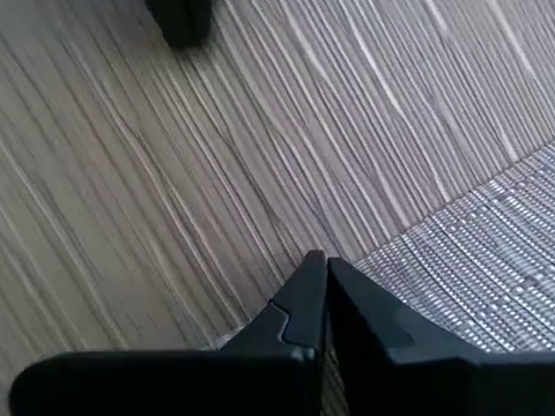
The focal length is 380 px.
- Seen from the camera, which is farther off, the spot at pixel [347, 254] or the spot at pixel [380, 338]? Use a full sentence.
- Seen from the camera, of the spot at pixel [347, 254] and the spot at pixel [380, 338] the further one is the spot at pixel [347, 254].
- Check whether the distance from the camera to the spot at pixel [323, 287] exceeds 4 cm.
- Yes.
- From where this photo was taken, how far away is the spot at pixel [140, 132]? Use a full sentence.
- The spot at pixel [140, 132] is at a depth of 10.7 cm.
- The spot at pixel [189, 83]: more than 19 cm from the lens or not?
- No.
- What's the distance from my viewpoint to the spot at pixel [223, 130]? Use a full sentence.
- The spot at pixel [223, 130] has a depth from the camera of 11.2 cm.
